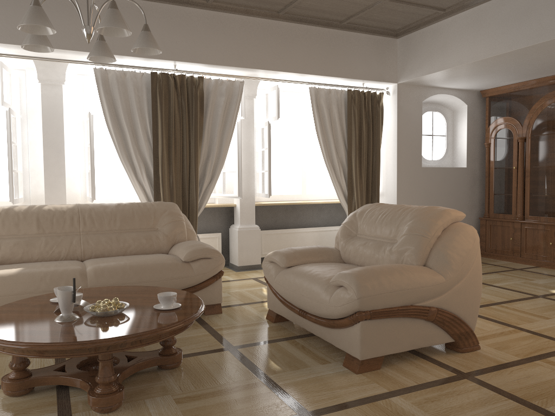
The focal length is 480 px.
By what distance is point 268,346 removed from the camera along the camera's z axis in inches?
124

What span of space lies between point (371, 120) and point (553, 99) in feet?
7.00

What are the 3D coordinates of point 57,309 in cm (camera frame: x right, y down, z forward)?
(-117, 54, 255)

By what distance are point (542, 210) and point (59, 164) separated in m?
5.60

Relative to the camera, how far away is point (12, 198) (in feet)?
15.0

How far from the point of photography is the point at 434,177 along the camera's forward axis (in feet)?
21.1

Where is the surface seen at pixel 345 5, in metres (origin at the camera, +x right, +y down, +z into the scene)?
(0.71, -2.11, 5.00)

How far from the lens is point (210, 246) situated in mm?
3976

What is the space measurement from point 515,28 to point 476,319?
300 cm

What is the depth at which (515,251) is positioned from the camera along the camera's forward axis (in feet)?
20.3

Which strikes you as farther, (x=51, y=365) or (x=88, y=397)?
(x=51, y=365)

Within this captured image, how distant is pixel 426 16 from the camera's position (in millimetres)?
5367

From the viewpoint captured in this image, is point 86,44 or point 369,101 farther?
point 369,101

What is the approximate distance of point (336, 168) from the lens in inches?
234

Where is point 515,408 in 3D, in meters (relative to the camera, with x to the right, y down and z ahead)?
(1.12, 0.94, 2.26)

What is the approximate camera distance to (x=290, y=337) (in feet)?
10.9

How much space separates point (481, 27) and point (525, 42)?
0.58 metres

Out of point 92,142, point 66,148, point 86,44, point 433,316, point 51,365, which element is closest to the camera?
point 51,365

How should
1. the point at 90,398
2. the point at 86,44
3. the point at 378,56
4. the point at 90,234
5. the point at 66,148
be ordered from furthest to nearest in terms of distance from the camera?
the point at 378,56 → the point at 66,148 → the point at 86,44 → the point at 90,234 → the point at 90,398

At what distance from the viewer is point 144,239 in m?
4.13

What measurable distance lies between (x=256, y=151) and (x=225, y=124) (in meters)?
1.04

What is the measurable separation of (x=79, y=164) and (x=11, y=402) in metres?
3.53

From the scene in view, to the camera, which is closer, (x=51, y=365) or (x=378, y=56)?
(x=51, y=365)
